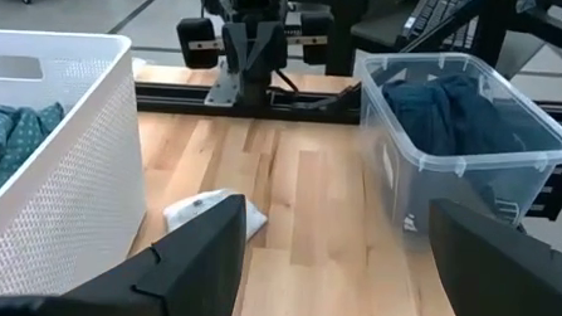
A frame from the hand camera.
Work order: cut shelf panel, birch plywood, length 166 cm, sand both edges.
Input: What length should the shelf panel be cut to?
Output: The shelf panel should be cut to 166 cm.
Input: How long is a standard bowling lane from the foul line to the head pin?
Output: 60 feet, about 18.3 metres
Input: Tell me whether the spot at pixel (145, 47) is closer to the camera than the spot at pixel (502, 287). Yes or no?
Output: No
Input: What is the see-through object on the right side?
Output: It is a clear plastic storage bin.
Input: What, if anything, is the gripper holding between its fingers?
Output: Nothing that can be seen.
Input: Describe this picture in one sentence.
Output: A wooden work surface has a white basket on the left and a clear plastic bin on the right, both with fabric inside, with a small white item between them and black robot equipment behind.
